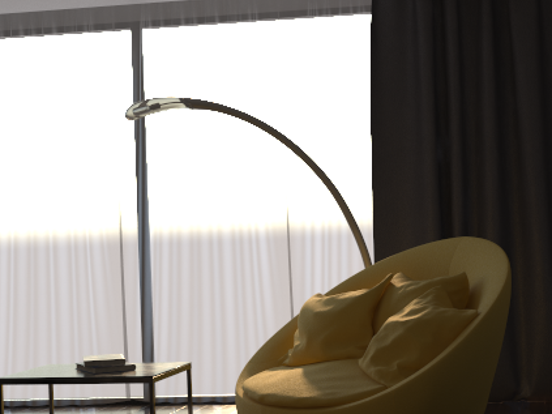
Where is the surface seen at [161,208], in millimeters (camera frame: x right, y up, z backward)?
(-742, -7, -7412)

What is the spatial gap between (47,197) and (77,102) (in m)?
0.66

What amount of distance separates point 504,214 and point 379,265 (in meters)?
1.31

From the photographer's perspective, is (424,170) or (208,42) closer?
(424,170)

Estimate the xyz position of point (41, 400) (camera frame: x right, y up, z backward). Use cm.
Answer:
(-153, -126, -750)

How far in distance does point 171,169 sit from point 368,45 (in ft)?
4.93

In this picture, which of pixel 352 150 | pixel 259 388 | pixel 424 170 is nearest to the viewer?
pixel 259 388

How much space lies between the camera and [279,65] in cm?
735

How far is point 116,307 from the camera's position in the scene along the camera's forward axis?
745cm

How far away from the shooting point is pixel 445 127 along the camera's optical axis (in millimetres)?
6912

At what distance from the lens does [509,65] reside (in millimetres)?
6878

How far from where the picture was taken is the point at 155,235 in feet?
24.5

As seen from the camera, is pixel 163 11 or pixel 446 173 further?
pixel 163 11

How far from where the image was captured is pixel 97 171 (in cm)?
752

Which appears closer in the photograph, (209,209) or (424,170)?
(424,170)

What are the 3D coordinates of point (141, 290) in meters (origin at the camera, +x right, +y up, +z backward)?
(-0.87, -0.54, -7.39)

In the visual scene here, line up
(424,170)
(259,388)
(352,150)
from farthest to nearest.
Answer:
(352,150)
(424,170)
(259,388)

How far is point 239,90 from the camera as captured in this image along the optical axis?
7396mm

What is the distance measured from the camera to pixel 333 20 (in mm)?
7339

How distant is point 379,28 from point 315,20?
53cm

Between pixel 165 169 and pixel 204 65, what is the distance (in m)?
0.72

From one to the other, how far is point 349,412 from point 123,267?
318cm

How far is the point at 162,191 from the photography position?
7.42 metres
